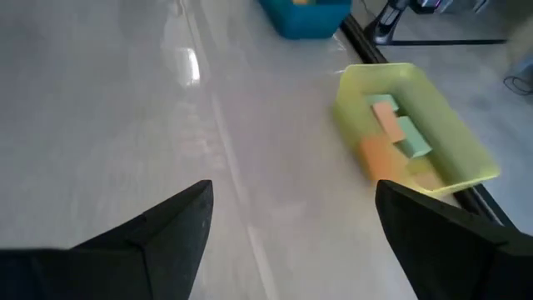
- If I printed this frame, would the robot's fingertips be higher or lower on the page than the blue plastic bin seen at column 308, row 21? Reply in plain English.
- In the frame, the robot's fingertips appear lower than the blue plastic bin seen at column 308, row 21.
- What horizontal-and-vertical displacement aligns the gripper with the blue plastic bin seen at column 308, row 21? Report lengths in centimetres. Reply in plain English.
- Needs 6.2 cm to the right and 9.7 cm up to point at the blue plastic bin seen at column 308, row 21.
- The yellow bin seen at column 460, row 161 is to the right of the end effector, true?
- yes
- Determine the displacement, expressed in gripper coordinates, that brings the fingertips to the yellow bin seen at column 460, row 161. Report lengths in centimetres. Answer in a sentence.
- Measured from the fingertips in the end effector's frame, the yellow bin seen at column 460, row 161 lies 23.8 cm to the right, 7.9 cm down and 21.9 cm forward.
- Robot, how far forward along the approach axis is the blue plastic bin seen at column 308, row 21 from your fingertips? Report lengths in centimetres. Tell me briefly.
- About 40.1 cm.
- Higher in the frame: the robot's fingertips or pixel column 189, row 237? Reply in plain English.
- In the frame, the robot's fingertips appear higher than pixel column 189, row 237.
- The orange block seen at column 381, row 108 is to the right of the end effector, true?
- yes
